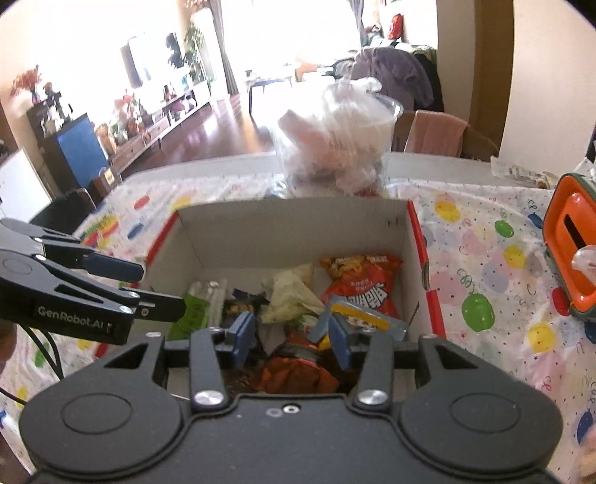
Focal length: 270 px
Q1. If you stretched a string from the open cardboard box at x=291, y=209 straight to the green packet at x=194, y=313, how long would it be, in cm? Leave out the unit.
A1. 16.9

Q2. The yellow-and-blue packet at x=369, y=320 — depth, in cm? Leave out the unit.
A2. 25.1

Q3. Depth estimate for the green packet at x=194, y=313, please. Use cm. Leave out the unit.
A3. 31.6

